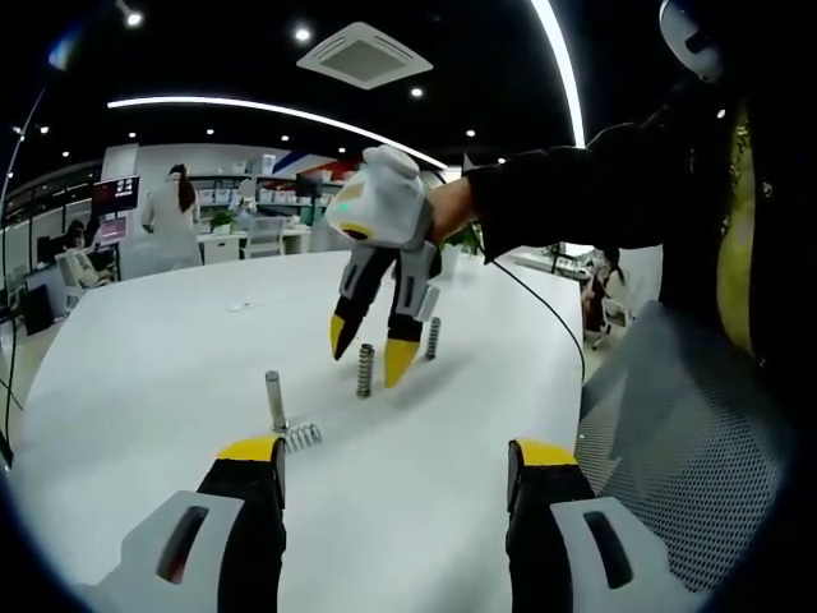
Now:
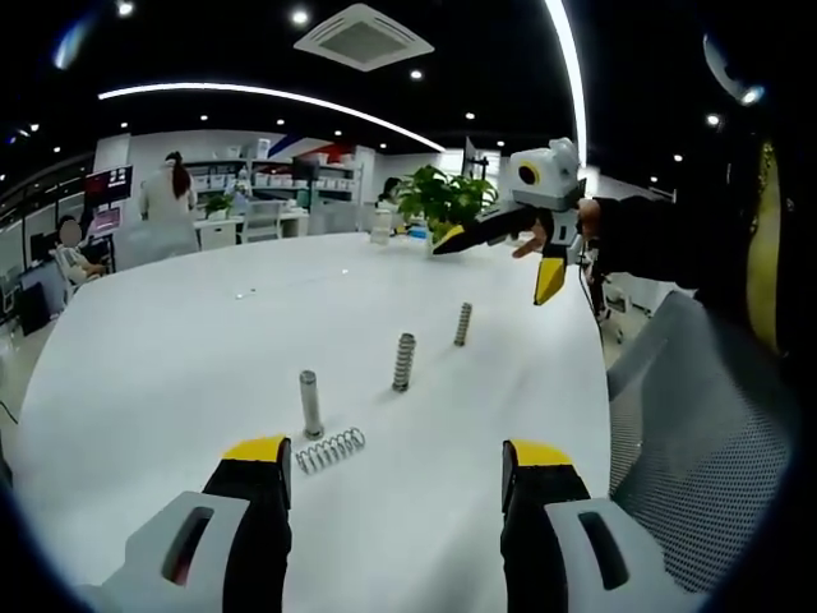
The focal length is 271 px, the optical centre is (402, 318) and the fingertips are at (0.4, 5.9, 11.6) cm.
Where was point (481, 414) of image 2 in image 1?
[450, 422]
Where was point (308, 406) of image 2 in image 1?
[273, 402]
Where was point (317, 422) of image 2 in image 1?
[281, 416]
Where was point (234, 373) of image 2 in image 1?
[222, 375]
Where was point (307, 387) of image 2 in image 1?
[271, 384]
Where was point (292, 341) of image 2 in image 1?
[277, 350]
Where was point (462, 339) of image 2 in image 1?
[433, 352]
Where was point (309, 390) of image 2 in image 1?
[273, 387]
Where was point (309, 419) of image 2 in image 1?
[275, 414]
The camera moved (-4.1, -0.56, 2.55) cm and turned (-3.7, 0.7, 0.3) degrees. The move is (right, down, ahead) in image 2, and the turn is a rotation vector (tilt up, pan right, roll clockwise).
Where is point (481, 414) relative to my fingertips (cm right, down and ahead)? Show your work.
Match in image 1: (450, 422)
Lens distortion: too large to triangulate
Estimated depth: about 23.3 cm
Right of the camera: about 7.4 cm
Down from the camera: about 8.9 cm
From the fingertips = (right, down, depth) - fingertips = (7.4, 8.9, 23.3) - (0.4, 5.9, 11.6) = (7.0, 3.0, 11.7) cm
Would the fingertips close on that exact spot? no
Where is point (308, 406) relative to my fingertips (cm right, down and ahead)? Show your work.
Match in image 1: (273, 402)
Lens distortion: too large to triangulate
Estimated depth: about 17.4 cm
Right of the camera: about -6.6 cm
Down from the camera: about 6.2 cm
From the fingertips = (right, down, depth) - fingertips = (-6.6, 6.2, 17.4) - (0.4, 5.9, 11.6) = (-7.0, 0.3, 5.8) cm
Would the fingertips close on that exact spot? no
